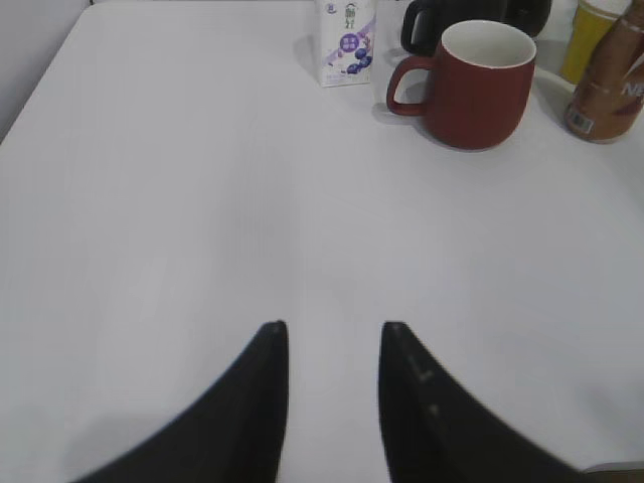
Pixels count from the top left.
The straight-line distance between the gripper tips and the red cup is 12.9 in.
